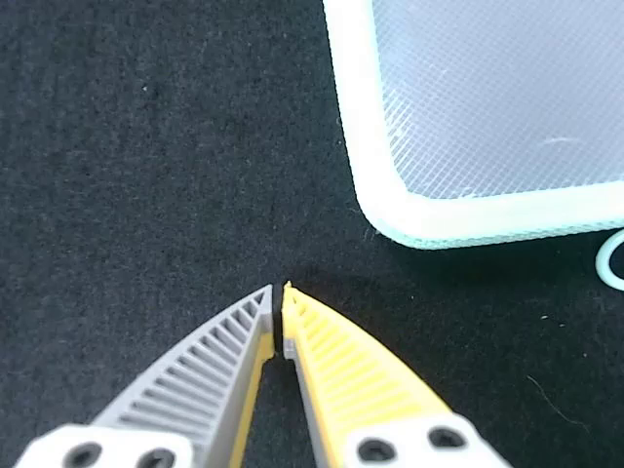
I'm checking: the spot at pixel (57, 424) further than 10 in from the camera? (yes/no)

no

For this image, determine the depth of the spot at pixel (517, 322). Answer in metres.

around 0.14 m

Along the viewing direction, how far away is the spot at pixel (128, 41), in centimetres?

around 14 cm

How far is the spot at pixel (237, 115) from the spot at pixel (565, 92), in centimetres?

around 11 cm

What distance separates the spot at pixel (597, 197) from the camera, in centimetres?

around 12 cm

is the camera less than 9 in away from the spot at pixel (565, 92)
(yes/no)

yes

